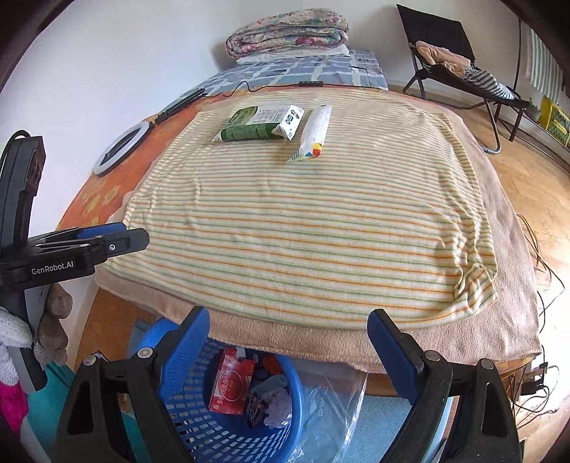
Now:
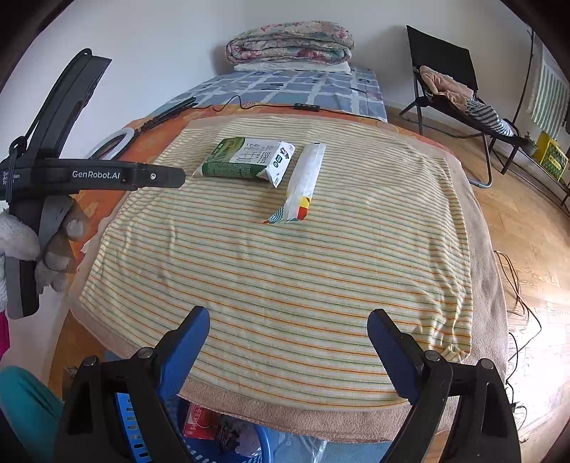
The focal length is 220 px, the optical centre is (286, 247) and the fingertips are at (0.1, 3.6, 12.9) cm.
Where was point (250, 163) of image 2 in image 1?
[264, 123]
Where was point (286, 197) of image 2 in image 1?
[300, 144]
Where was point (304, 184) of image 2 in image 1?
[315, 134]
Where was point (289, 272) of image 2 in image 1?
[310, 201]
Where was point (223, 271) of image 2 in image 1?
[247, 207]
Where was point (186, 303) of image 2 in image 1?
[211, 240]
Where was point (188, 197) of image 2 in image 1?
[210, 159]
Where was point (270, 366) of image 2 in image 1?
[298, 285]
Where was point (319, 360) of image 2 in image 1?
[346, 275]
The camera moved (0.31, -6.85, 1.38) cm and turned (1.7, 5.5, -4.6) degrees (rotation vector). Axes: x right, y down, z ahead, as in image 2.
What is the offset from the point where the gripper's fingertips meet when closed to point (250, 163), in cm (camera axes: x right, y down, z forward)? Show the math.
In image 1: (264, 123)
Lens distortion: too large to triangulate
Depth by eye ≈ 28.4 cm
Right of the camera ≈ -5.0 cm
Down from the camera ≈ -11.5 cm
From the fingertips = (right, down, depth) - fingertips = (-5.0, -11.5, 28.4) - (0.1, 3.6, 12.9) = (-5.1, -15.1, 15.5) cm
Would closing now pinch that exact spot? no
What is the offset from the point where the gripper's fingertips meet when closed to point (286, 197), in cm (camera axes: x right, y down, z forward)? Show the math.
In image 1: (300, 144)
Lens distortion: too large to triangulate
Depth by eye ≈ 26.0 cm
Right of the camera ≈ 0.0 cm
Down from the camera ≈ -6.1 cm
From the fingertips = (right, down, depth) - fingertips = (0.0, -6.1, 26.0) - (0.1, 3.6, 12.9) = (-0.1, -9.7, 13.1) cm
Would closing now pinch that exact spot? no
